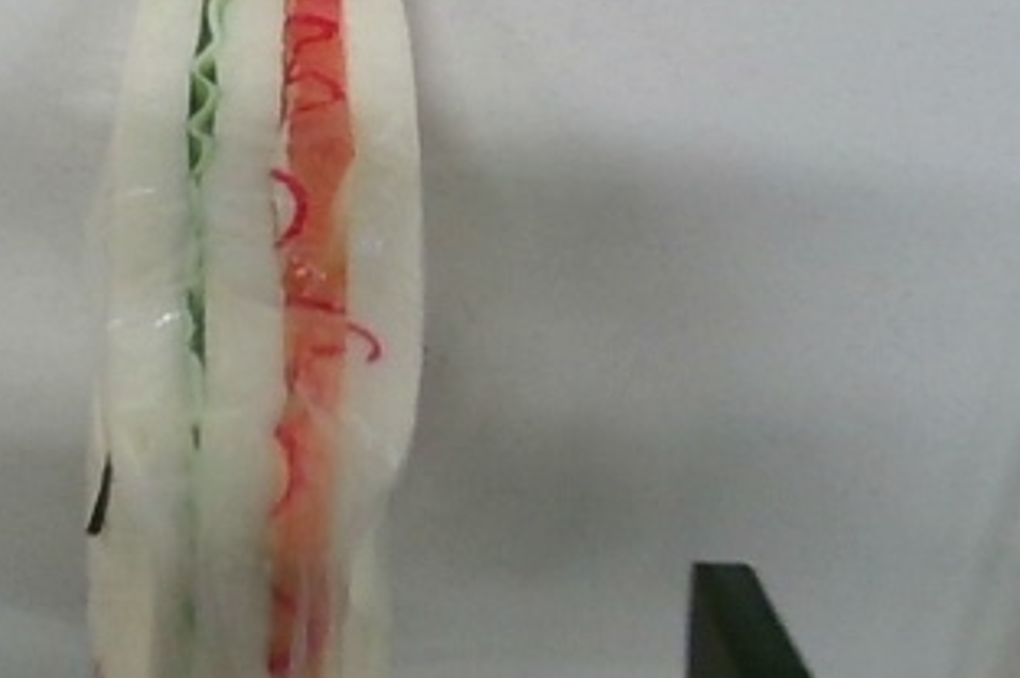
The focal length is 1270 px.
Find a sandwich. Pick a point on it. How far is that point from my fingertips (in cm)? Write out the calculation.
Where the fingertips would meet: at (338, 585), depth ≈ 16.3 cm
Sandwich: at (259, 425), depth ≈ 18.1 cm
Forward = object depth - fingertip depth = 18.1 - 16.3 = 1.8 cm
Right of the fingertips ≈ -1.3 cm
Down from the fingertips ≈ -1.7 cm
Total distance = sqrt(forward^2 + right^2 + down^2) = sqrt(1.8^2 + (-1.3)^2 + (-1.7)^2) = 2.8 cm
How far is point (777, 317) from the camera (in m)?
0.273
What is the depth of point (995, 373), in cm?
28.2
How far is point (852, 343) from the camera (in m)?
0.277
